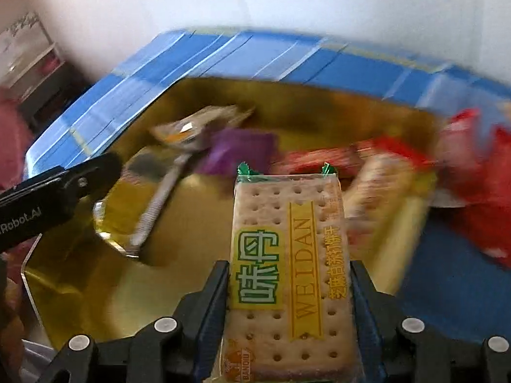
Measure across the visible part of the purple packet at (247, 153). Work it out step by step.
True size ≈ 5.8 cm
Endpoints: (210, 150), (273, 156)
Size in pixels = sqrt((273 - 210)^2 + (156 - 150)^2) = 63 px
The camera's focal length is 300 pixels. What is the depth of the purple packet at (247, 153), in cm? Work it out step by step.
Distance from the camera = focal length * true size / size in pixels = 300 * 5.8 / 63 = 27.6 cm
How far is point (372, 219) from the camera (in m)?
0.197
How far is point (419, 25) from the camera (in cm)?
32.3
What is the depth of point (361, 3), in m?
0.350
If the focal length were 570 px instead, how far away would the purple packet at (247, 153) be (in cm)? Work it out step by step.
Distance from the camera = focal length * true size / size in pixels = 570 * 5.8 / 63 = 52.5 cm
